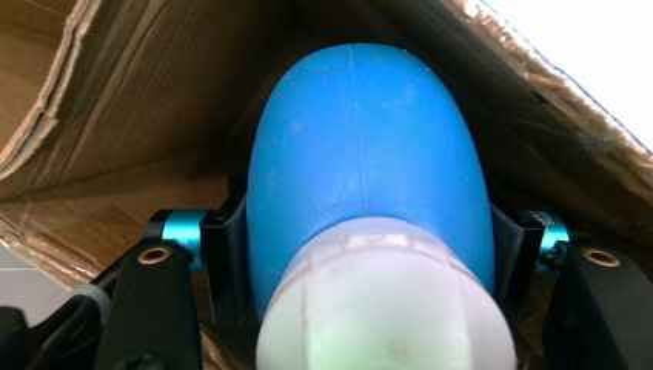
What's the depth to the blue bulb @ (367, 162)? Round it.
=> Approximately 7 cm.
Calculate the distance from pixel (80, 110) to the blue bulb @ (367, 162). Round it.
=> Approximately 7 cm.
Please estimate how far pixel (615, 299) lies from pixel (549, 248). Round it.
=> Approximately 2 cm.
Tell me the distance between the camera and pixel (151, 30). Round it.
=> Approximately 8 cm.
From the camera's viewpoint, is pixel (615, 299) closer in than pixel (114, 235)? (yes/no)
=> Yes.
